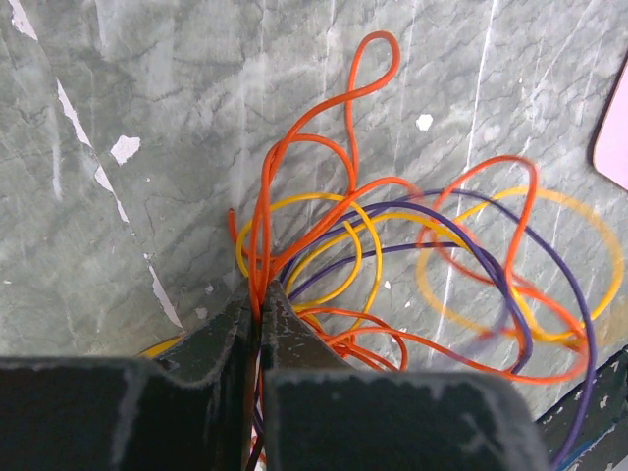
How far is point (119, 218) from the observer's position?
122 mm

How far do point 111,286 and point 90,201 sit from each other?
0.027 m

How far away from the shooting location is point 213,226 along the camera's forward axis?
138 mm

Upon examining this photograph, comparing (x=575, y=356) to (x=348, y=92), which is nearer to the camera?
(x=348, y=92)

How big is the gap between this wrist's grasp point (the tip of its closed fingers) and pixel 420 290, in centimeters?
8.3

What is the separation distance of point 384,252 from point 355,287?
0.019 m

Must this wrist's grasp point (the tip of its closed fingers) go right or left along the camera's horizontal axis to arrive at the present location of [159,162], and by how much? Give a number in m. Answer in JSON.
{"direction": "left", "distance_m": 0.028}

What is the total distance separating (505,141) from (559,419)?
220 mm

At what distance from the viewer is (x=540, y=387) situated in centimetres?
28.1

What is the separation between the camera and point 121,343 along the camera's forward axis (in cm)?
13.3

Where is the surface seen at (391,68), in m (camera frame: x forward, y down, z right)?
(0.155, -0.060, 0.027)

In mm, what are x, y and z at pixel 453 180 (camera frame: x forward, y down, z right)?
(188, -24, 60)

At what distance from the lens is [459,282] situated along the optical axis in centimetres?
21.0

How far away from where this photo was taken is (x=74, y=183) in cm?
11.3

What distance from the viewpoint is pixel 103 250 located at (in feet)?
0.400

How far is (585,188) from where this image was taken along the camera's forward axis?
9.45 inches

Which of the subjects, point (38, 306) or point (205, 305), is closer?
point (38, 306)

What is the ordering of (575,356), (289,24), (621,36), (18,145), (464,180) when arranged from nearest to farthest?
(18,145)
(289,24)
(464,180)
(621,36)
(575,356)

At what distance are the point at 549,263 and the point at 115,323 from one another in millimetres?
224

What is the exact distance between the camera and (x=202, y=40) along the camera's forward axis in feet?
0.394

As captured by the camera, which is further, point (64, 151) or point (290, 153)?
point (290, 153)

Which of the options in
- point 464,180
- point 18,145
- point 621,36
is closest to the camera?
point 18,145

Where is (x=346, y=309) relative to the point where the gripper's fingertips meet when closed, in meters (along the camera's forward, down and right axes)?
(0.028, 0.012, 0.032)

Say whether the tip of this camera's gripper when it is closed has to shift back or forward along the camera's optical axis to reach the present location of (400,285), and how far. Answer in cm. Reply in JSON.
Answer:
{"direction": "forward", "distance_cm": 4.2}

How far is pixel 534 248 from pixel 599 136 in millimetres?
63

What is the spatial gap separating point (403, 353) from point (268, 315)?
0.100 m

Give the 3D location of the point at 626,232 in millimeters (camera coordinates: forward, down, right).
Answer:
(276, -2, 193)
